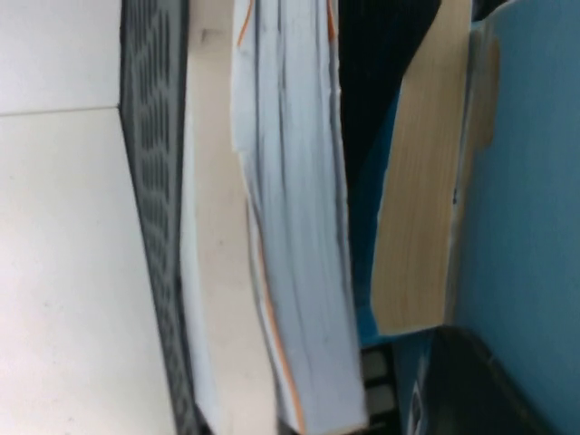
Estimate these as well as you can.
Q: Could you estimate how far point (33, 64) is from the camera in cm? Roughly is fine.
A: About 35 cm
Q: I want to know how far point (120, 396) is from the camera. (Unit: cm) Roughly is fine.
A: About 36 cm
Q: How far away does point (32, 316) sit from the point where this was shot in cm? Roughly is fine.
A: About 37 cm
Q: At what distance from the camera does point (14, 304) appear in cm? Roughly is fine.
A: About 37 cm
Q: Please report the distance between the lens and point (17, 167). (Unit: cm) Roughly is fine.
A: About 39 cm
